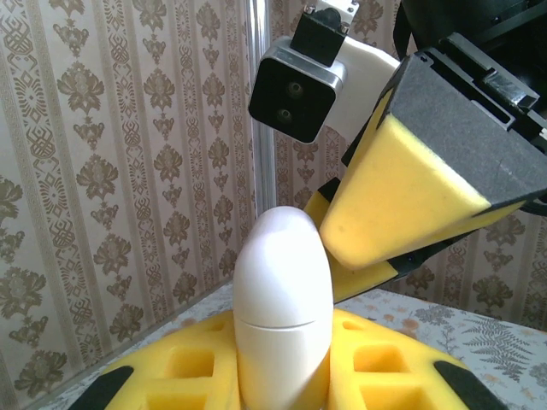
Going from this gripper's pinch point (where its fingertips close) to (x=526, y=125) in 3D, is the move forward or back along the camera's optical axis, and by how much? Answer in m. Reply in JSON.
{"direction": "forward", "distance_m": 0.022}

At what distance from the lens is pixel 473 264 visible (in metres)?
0.667

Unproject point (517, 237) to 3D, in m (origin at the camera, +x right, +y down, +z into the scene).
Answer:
(0.447, 0.058, 0.611)

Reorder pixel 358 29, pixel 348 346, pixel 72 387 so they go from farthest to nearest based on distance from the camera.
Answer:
1. pixel 358 29
2. pixel 72 387
3. pixel 348 346

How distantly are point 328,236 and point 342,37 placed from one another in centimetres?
10.7

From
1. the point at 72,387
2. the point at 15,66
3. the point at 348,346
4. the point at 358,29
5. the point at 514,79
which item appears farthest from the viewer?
the point at 358,29

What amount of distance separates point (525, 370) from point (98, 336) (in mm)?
682

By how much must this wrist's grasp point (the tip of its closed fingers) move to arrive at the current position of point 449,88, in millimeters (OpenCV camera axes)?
(51, -70, 6)

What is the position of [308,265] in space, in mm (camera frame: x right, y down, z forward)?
(7, 13, 75)

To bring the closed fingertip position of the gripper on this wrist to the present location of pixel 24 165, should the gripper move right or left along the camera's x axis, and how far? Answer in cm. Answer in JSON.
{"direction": "left", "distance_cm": 34.4}

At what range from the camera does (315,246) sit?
0.082 m

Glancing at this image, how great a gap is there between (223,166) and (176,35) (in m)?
0.283

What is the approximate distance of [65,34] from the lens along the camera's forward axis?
0.467 m

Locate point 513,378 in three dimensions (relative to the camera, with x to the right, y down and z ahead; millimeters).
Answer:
(344, 252, 479)

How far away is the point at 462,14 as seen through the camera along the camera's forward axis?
16.3 centimetres

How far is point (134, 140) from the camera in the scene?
1.901 ft

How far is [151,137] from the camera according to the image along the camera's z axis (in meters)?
0.607

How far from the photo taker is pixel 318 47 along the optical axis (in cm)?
15.6

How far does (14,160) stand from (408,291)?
2.527ft

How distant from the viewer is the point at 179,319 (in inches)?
25.42

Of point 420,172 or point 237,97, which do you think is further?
point 237,97

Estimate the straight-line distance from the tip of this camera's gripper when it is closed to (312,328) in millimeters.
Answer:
24

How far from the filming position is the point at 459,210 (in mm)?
80

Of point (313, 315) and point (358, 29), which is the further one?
point (358, 29)

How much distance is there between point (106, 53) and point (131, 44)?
49 mm

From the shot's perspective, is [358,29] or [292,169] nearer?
[358,29]

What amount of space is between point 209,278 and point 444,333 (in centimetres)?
49.9
